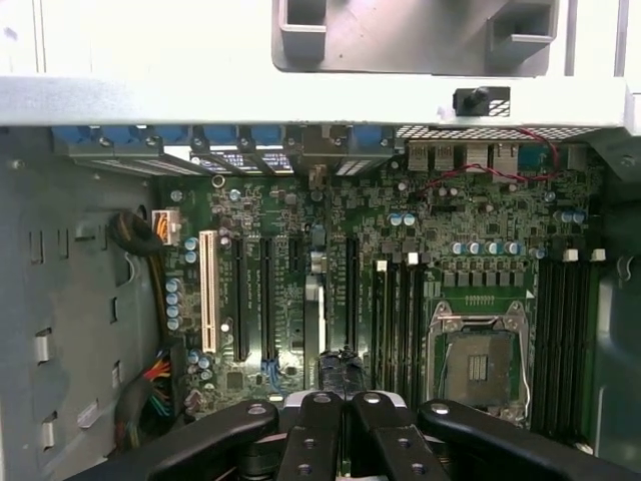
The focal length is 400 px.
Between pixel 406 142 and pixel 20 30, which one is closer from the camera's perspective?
pixel 406 142

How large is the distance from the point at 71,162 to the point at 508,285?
281mm

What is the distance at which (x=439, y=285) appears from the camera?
0.290 metres

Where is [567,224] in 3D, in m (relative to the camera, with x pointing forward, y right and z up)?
(0.289, 0.183, 0.015)

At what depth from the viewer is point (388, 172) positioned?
28.1cm

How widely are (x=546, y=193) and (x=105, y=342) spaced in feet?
1.007

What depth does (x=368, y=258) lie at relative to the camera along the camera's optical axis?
286 millimetres

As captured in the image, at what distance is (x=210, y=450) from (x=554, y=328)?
287mm

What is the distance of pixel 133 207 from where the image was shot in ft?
0.825

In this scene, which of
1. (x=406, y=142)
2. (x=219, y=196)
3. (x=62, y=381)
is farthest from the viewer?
(x=219, y=196)

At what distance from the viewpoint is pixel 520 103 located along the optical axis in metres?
0.134

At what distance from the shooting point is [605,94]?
0.134 meters

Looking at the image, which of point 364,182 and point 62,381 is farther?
point 364,182

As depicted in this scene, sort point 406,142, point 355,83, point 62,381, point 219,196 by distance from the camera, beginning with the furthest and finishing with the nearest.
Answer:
point 219,196, point 406,142, point 62,381, point 355,83

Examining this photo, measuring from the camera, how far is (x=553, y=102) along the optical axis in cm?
13.4

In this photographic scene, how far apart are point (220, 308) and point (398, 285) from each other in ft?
0.427

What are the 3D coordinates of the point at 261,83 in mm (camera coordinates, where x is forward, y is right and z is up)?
(131, -19, 54)

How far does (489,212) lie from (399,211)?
2.61 inches

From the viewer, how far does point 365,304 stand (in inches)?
11.39

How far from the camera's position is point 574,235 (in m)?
0.289

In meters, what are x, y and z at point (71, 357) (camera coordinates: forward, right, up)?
(0.187, -0.119, -0.054)

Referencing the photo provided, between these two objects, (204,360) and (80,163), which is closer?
(80,163)
